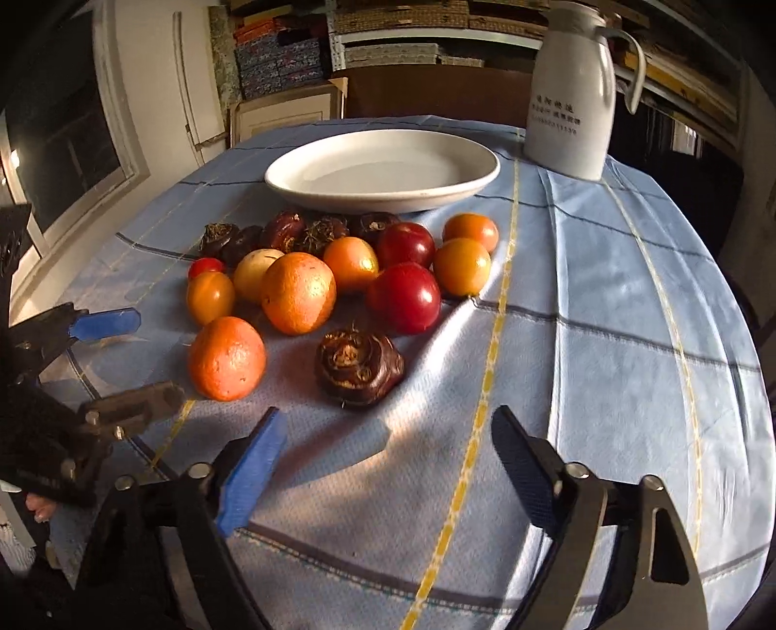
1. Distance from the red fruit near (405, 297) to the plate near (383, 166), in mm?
The distance of the plate near (383, 166) from the red fruit near (405, 297) is about 255 mm.
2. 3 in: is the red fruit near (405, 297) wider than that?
no
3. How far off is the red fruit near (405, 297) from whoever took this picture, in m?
The estimated depth of the red fruit near (405, 297) from the camera is 0.151 m.
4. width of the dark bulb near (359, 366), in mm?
To fit around the dark bulb near (359, 366), the fingers should spread 43 mm.
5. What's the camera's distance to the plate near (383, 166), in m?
The plate near (383, 166) has a depth from the camera of 0.327 m.
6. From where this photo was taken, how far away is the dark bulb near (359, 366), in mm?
Along the camera's viewing axis, the dark bulb near (359, 366) is 137 mm out.
